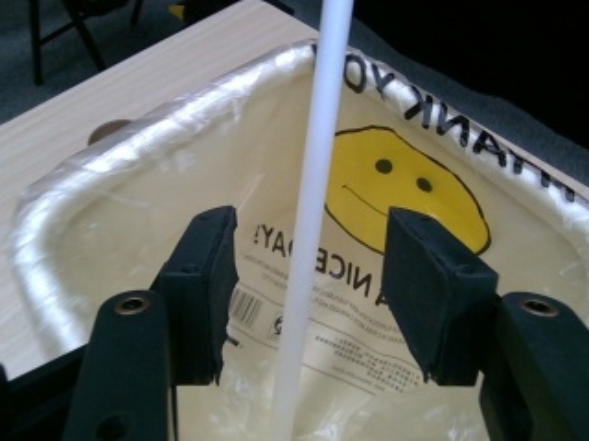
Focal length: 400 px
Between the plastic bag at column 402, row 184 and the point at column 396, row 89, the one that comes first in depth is the point at column 396, row 89.
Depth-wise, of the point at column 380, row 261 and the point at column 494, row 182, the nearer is the point at column 494, row 182.
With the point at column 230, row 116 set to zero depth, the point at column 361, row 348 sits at 6.3 centimetres.
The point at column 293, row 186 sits 22.6 centimetres from the camera.
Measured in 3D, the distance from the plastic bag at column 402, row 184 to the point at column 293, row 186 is 6.1 centimetres.
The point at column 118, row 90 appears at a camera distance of 36.9 centimetres.
